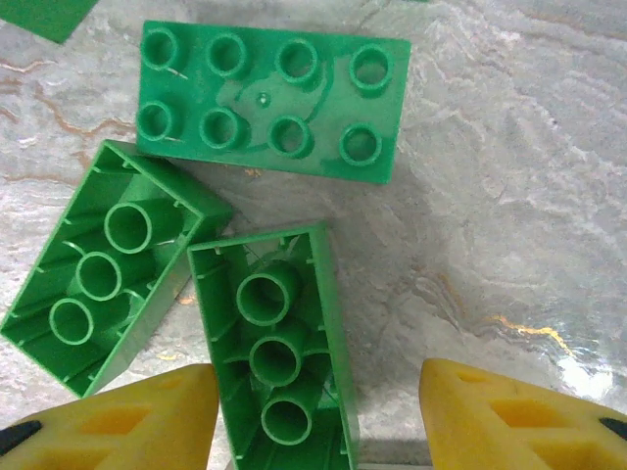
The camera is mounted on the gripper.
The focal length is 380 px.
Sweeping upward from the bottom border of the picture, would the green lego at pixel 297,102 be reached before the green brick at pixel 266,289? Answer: No.
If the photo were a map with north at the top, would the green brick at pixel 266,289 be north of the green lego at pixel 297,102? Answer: No.
